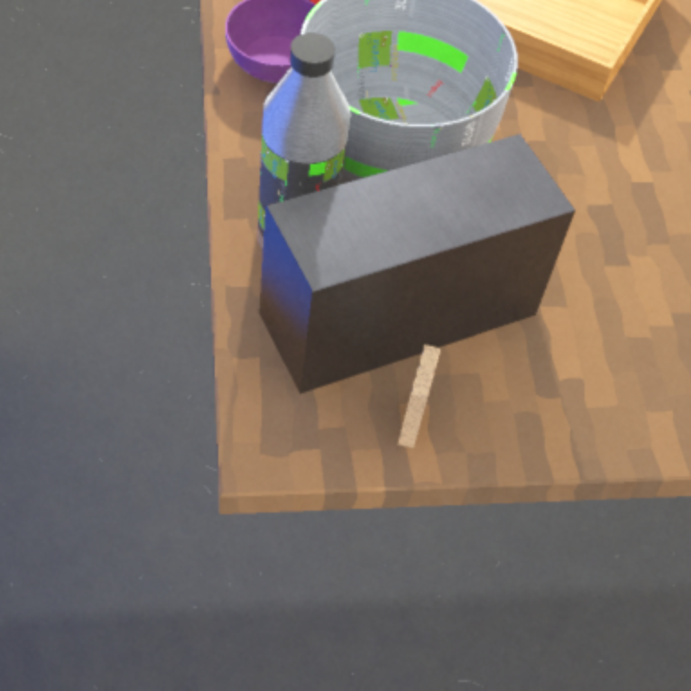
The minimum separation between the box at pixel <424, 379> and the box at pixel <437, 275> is 3.2 centimeters.
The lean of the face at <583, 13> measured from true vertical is 90 degrees.
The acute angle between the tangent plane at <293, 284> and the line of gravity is 0 degrees.
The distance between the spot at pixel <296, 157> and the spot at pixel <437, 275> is 13.1 centimeters.
